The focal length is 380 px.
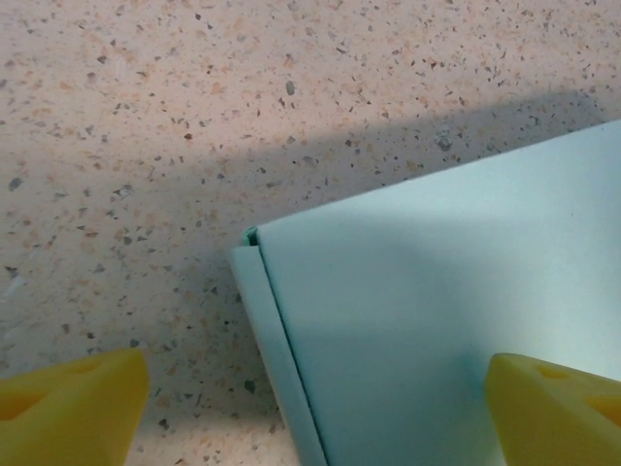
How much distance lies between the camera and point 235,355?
12.3cm

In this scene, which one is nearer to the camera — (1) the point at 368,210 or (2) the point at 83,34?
(1) the point at 368,210

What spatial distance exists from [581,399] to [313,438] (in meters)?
0.06

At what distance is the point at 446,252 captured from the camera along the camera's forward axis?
10.0 cm

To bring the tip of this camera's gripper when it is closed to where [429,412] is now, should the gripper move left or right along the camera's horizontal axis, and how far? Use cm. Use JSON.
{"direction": "right", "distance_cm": 2.8}

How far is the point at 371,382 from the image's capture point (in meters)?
0.09

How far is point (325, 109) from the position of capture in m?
0.14

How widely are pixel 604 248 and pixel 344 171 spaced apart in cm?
8.5

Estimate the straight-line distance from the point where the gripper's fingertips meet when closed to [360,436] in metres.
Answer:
0.02

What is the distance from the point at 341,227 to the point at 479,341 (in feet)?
0.16

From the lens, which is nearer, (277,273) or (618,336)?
(277,273)

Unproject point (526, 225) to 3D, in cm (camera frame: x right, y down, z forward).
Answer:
(6.2, -0.2, 10.7)

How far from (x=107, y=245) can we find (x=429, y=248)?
98 millimetres

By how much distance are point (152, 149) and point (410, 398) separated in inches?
4.29

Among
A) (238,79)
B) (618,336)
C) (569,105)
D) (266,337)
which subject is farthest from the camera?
(569,105)

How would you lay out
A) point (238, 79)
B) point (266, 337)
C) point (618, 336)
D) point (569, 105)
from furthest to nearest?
point (569, 105)
point (238, 79)
point (618, 336)
point (266, 337)

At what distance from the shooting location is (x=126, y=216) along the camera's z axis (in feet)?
0.40

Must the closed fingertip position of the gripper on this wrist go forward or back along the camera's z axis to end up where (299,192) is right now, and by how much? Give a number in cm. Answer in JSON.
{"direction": "forward", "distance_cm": 4.2}

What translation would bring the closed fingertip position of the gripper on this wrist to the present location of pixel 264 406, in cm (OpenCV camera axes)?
(-1.6, 2.2, 2.9)

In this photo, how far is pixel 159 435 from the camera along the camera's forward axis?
115mm

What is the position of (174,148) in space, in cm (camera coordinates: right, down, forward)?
(-4.6, -2.9, 12.7)

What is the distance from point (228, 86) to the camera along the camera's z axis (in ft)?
0.44

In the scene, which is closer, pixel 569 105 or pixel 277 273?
pixel 277 273

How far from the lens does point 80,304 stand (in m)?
0.12

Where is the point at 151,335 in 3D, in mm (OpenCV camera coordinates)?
(-50, 32, 118)

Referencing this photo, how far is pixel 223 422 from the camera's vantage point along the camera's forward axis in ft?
0.39
